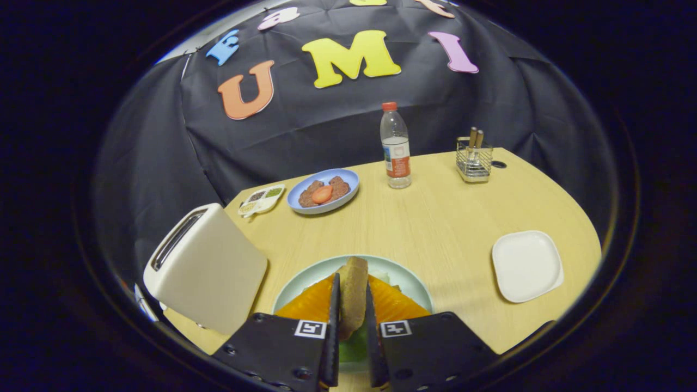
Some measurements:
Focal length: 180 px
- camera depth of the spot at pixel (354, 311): 85 millimetres.
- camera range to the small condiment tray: 529 millimetres.
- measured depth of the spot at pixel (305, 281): 227 millimetres.
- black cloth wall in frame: True.
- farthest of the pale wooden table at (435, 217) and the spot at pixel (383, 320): The pale wooden table at (435, 217).
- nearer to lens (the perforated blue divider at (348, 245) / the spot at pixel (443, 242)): No perforated blue divider in this image.
